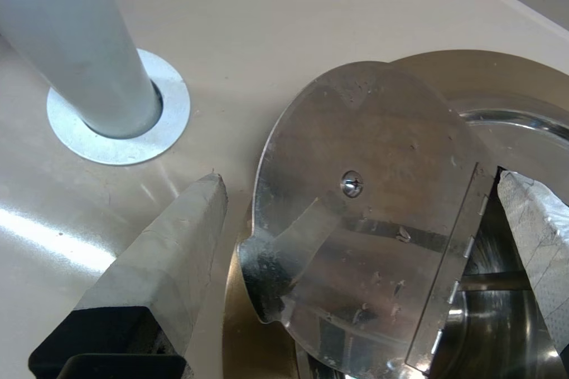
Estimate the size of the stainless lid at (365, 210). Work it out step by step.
True size ≈ 13.1 cm
Endpoints: (310, 354), (418, 77)
Apparent size = √((418 - 310)² + (354 - 77)²) = 297 px
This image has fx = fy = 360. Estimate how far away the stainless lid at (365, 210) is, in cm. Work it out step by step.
Distance = focal length · true size / apparent size = 360 · 13.1 / 297 = 15.9 cm
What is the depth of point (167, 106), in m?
0.17
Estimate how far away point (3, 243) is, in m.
0.15
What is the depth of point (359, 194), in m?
0.15
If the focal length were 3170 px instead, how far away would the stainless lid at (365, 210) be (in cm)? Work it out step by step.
Distance = focal length · true size / apparent size = 3170 · 13.1 / 297 = 139.8 cm
